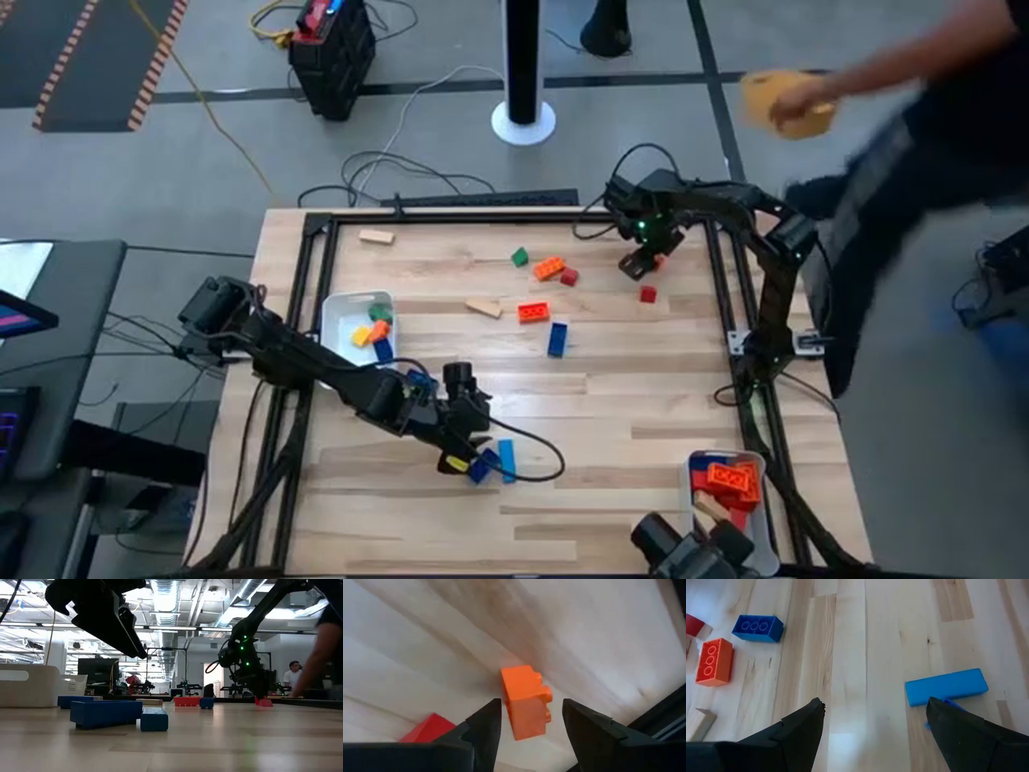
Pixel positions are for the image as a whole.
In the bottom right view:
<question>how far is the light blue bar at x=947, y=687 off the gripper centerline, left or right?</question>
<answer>right: 7.9 cm</answer>
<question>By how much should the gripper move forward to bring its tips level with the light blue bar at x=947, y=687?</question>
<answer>approx. 6.4 cm</answer>
